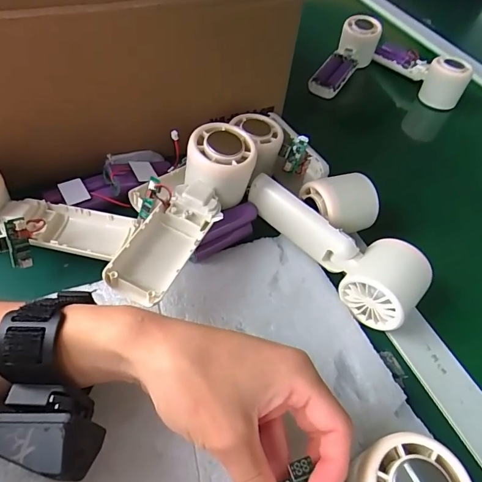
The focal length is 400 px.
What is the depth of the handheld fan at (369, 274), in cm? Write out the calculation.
Edges: (248, 198), (428, 289)
Actual size ≈ 17.1 cm
Size in the image = sqrt((428 - 248)^2 + (289 - 198)^2) = 202 px
Depth = focal length * actual size / size in the image = 400 * 17.1 / 202 = 33.9 cm
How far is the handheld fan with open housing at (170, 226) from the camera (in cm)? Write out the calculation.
Edges: (243, 131), (114, 290)
Actual size ≈ 15.9 cm
Size in the image = sqrt((243 - 114)^2 + (290 - 131)^2) = 205 px
Depth = focal length * actual size / size in the image = 400 * 15.9 / 205 = 31.0 cm
